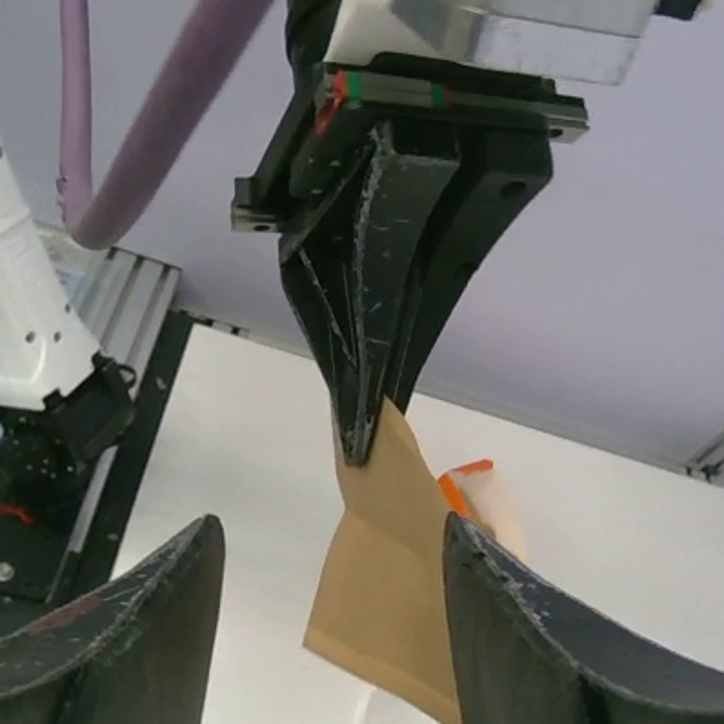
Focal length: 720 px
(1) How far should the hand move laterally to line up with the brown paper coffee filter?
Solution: Right 1.2 cm.
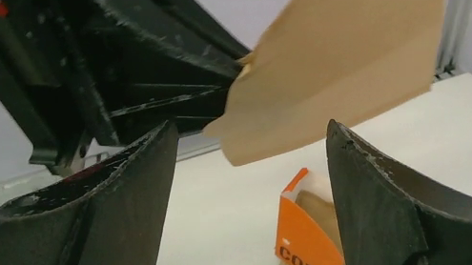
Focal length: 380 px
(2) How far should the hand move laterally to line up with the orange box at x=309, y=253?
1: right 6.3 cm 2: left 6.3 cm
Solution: 1
